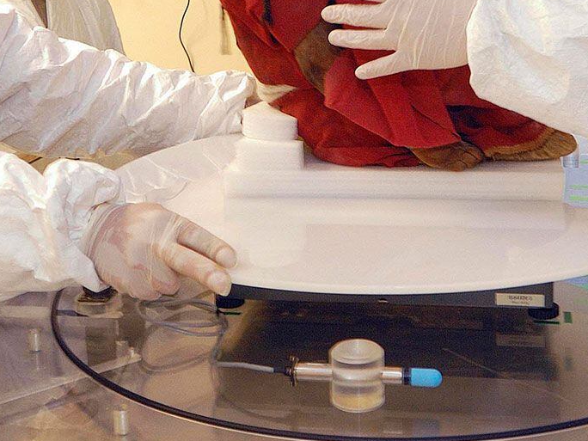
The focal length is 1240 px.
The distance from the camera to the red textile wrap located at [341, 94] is 1.5 meters.
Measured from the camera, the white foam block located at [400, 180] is 1.5 meters away.
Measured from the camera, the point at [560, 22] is 1.3 meters away.
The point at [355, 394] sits 1.3 meters from the camera.
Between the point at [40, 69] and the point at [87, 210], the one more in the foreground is the point at [87, 210].
